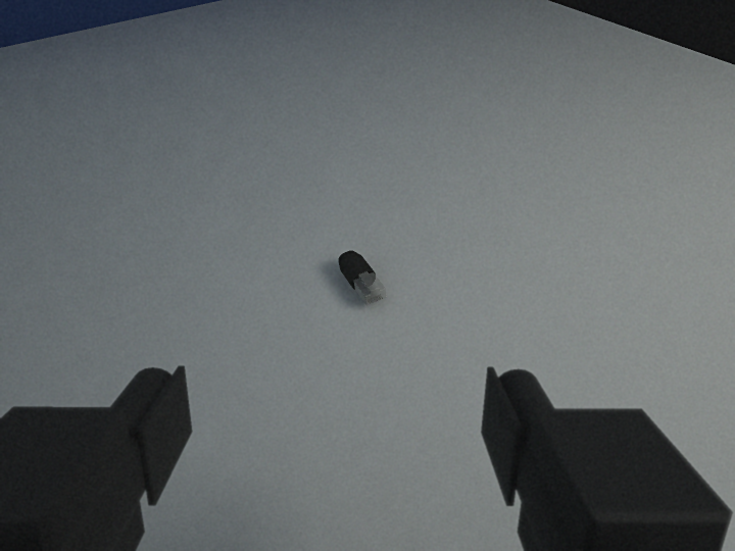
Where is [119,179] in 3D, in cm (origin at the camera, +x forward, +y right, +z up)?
(41.5, -19.5, 7.6)

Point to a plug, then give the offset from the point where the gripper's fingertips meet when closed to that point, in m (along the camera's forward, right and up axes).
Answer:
[361, 277], offset (0.138, 0.005, 0.031)

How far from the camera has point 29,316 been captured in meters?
0.300

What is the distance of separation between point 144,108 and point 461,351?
17.07 inches

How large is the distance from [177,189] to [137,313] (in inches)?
5.22

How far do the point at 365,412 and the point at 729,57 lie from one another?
0.621m

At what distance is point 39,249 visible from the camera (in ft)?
1.156

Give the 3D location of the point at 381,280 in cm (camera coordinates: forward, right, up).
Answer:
(28.8, 0.8, -0.3)

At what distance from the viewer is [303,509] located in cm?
19.6

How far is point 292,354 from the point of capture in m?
0.255

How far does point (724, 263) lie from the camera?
0.873 ft

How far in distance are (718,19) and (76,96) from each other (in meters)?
0.713

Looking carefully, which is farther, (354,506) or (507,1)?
(507,1)

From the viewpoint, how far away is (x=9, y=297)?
12.46 inches

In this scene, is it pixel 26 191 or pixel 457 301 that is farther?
pixel 26 191

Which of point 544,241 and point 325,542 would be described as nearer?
point 325,542

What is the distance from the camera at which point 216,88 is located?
0.541 m

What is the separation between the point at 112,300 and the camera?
30.3 cm
